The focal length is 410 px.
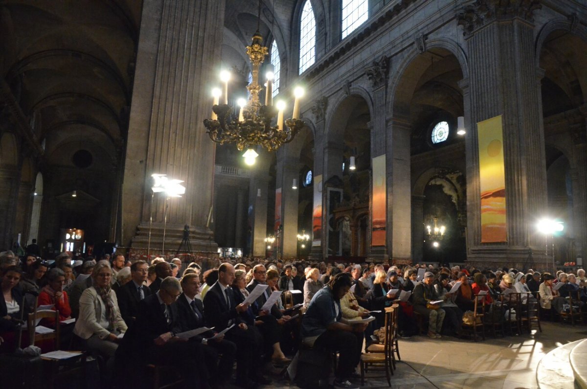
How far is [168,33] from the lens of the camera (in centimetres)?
937

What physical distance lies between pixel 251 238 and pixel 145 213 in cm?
1872

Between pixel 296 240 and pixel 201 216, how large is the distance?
572 inches

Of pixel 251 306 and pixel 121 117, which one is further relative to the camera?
pixel 121 117

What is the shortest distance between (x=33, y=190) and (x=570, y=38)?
2958 centimetres

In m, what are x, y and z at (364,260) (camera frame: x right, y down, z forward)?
(2.99, 2.76, 17.20)

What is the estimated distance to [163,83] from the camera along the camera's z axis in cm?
919

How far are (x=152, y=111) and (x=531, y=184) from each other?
1004cm

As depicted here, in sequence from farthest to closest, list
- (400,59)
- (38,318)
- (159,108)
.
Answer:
(400,59) → (159,108) → (38,318)

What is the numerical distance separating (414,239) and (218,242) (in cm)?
1543

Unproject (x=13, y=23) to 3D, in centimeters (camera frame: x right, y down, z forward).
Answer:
(-1099, -673, 1608)

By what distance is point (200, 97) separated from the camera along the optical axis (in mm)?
9477

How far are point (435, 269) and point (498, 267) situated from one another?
1835 mm

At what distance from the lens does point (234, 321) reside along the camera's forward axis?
14.4 ft

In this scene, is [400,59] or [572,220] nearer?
[400,59]

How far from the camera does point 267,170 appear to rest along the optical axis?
92.6ft

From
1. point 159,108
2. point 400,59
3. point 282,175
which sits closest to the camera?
point 159,108

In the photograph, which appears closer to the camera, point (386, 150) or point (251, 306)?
point (251, 306)

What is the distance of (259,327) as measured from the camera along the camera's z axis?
4938 millimetres

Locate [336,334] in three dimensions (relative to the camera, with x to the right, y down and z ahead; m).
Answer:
(0.45, 1.44, 4.21)

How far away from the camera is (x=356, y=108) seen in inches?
877

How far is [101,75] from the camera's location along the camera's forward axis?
19.2 m

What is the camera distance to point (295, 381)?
436 cm
